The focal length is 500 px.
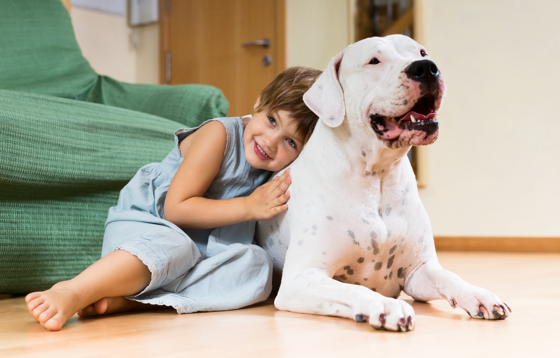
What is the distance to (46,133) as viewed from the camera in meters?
1.41

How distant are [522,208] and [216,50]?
2460mm

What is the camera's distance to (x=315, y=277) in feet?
3.29

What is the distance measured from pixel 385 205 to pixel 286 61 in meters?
2.55

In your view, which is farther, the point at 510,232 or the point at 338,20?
the point at 338,20

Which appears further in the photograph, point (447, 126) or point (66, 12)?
point (447, 126)

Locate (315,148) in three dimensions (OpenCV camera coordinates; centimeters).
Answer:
(8, -7, 115)

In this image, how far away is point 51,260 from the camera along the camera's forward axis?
1409 mm

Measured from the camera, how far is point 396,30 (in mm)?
3281

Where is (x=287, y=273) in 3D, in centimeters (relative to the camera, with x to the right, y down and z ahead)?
(2, 20, 106)

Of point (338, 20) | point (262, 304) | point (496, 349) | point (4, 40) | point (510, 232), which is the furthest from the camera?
point (338, 20)

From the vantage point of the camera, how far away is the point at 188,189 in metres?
1.25

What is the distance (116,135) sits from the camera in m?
1.57

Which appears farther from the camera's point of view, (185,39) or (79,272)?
(185,39)

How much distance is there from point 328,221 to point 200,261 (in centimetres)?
38

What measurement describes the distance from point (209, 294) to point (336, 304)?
34 centimetres

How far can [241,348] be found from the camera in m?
0.76

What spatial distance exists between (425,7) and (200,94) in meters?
1.74

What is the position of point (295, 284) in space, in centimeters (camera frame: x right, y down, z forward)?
(3, 22, 103)

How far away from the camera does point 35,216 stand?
1.40 metres

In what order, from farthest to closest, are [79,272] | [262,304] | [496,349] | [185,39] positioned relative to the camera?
[185,39] → [79,272] → [262,304] → [496,349]

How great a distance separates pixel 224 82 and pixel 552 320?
320 cm

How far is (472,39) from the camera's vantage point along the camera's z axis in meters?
2.92
